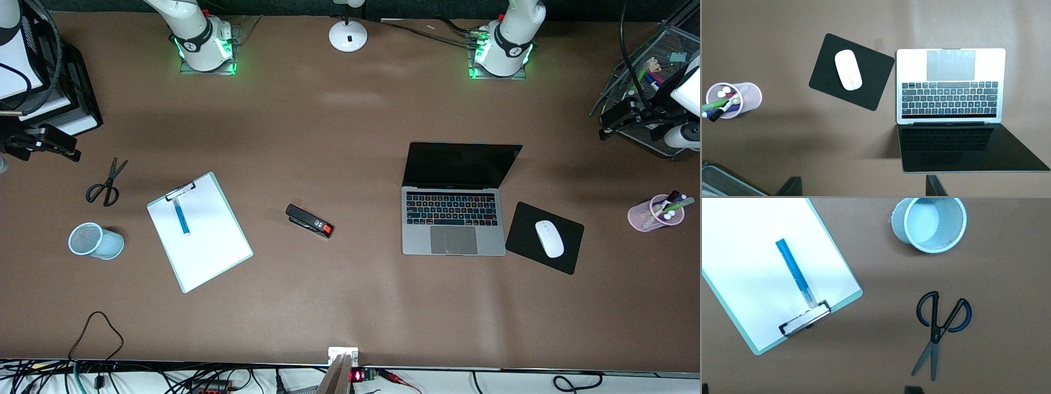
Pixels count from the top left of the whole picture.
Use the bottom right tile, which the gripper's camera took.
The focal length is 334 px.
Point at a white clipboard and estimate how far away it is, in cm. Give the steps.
Position in the image: (731, 229)
Endpoints: (706, 280), (817, 214)
Size in pixels = sqrt((817 - 706)**2 + (280 - 214)**2) = 129 px
True size ~ 22.1 cm
Distance from the camera = focal length * true size / size in pixels = 334 * 22.1 / 129 = 57.2 cm
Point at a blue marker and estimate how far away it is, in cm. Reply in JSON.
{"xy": [794, 270], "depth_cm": 55.4}
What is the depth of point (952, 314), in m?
0.583
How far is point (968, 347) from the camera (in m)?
0.596
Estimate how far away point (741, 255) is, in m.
0.563
